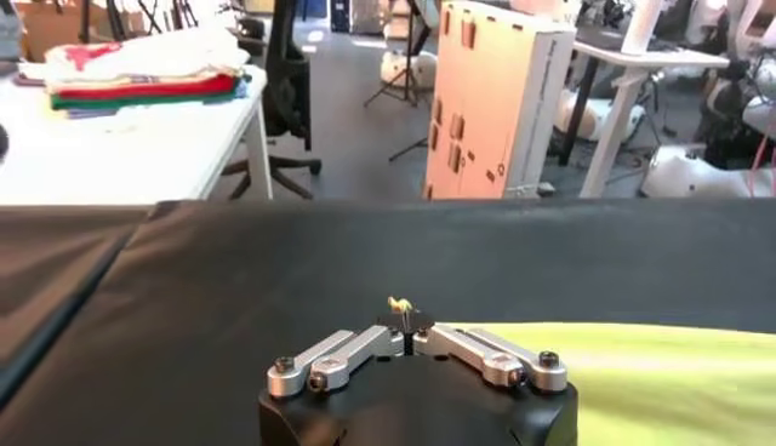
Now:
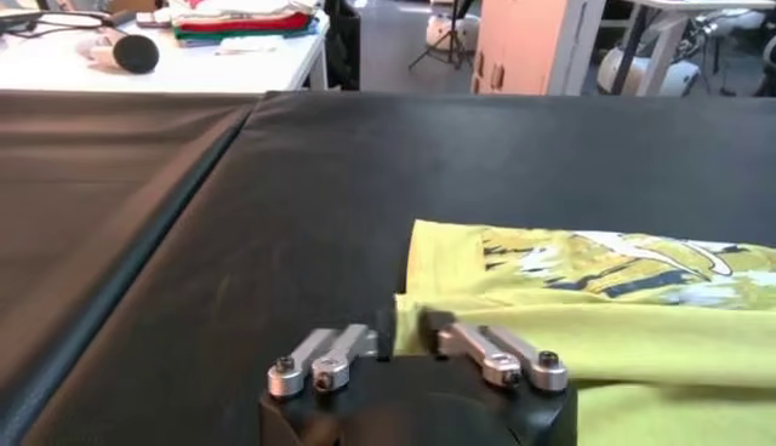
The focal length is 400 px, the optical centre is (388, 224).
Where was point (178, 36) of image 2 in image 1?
[57, 106]
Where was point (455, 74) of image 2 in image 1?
[412, 111]
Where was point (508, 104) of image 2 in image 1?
[489, 221]
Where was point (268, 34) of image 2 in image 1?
[182, 100]
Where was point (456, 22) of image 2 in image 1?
[411, 59]
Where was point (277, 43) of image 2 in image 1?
[193, 112]
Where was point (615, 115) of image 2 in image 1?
[625, 236]
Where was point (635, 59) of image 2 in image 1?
[589, 102]
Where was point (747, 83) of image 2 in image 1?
[687, 122]
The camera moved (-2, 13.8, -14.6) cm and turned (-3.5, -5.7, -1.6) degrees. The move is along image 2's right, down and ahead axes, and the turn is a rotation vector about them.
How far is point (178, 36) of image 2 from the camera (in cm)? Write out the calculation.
Same point in image 1: (57, 106)
Lens distortion: small
With the camera's turn undone = (57, 106) rotated by (3.5, 5.7, 1.6) degrees = (117, 80)
Disparity in x = 117 - 178 = -61 px
Pixels from centre = 117 - 388 = -271 px
Depth = (focal length * move right - pixels from centre * move ahead) / disparity = (400 * (-2) - (-271) * (-14.6)) / (-61) = (-800 - 3956.6) / (-61) = -4756.6 / (-61) = 78.0 cm
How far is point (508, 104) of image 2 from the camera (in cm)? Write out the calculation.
Same point in image 1: (489, 221)
Lens distortion: small
With the camera's turn undone = (489, 221) rotated by (3.5, 5.7, 1.6) degrees = (533, 200)
Disparity in y = 200 - 104 = 96 px
Pixels from centre = 200 - 224 = -24 px
Depth = (focal length * move down - pixels from centre * move ahead) / disparity = (400 * 13.8 - (-24) * (-14.6)) / 96 = (5520 - 350.4) / 96 = 5169.6 / 96 = 53.9 cm
